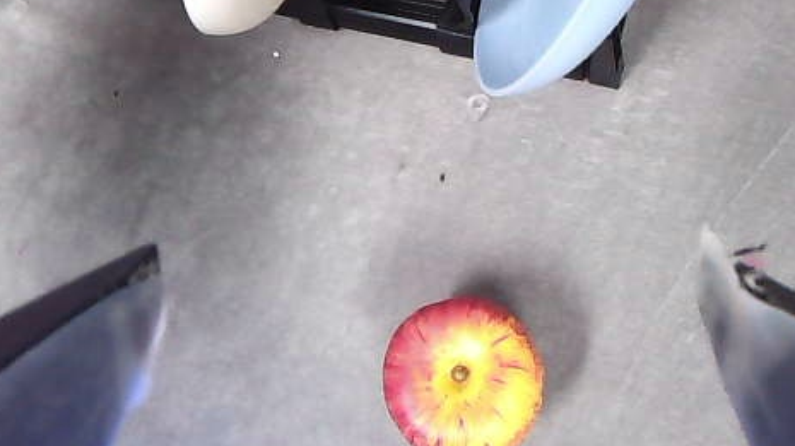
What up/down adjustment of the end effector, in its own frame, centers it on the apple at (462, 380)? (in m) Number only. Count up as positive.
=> -0.150
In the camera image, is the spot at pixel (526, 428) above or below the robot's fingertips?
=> below
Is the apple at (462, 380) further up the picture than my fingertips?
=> no
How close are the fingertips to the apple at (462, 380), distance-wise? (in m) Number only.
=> 0.212
